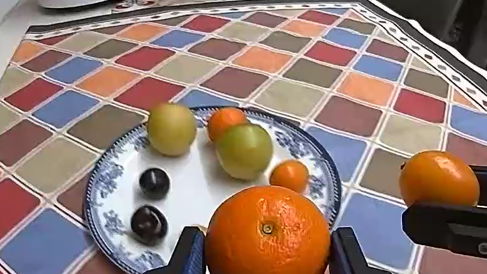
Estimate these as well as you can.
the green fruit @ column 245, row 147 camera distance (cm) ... 31.5
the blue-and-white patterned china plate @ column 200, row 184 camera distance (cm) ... 33.0
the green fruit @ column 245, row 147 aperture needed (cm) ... 4.8
